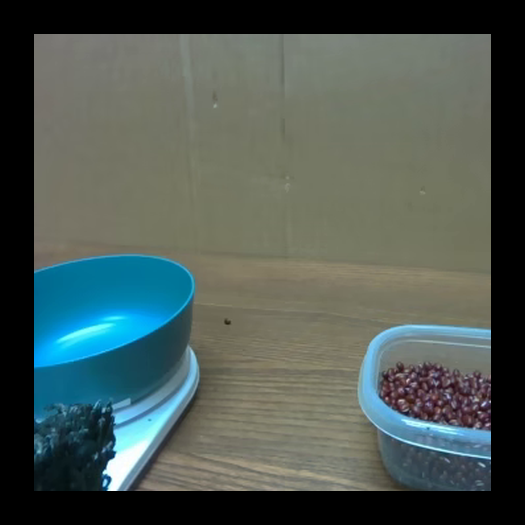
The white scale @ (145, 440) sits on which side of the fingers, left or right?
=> left
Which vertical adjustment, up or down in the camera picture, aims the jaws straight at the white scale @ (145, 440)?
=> down
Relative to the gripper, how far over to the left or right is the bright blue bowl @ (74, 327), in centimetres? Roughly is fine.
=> left: 23 centimetres
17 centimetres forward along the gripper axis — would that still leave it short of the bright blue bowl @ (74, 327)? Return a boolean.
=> true
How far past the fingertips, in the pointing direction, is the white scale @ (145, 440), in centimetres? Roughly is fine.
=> around 15 centimetres
